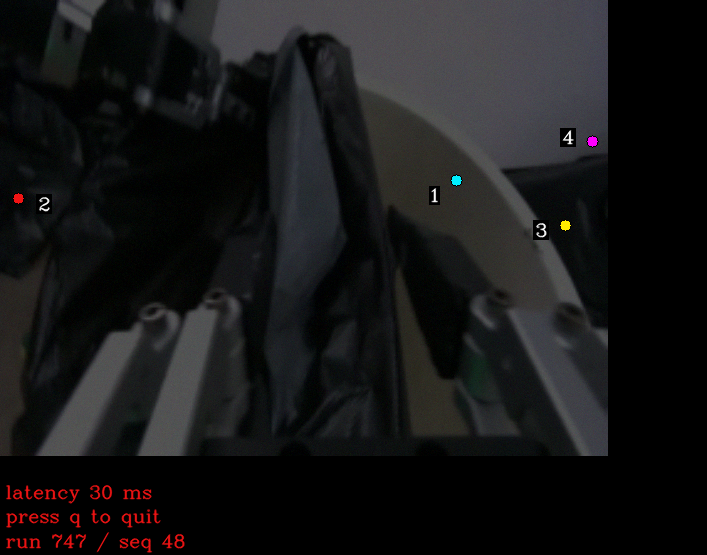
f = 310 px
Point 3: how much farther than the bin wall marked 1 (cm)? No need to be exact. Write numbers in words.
Eleven centimetres
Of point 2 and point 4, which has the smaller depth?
Point 4
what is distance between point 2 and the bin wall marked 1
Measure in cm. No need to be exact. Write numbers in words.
Seventy-four centimetres
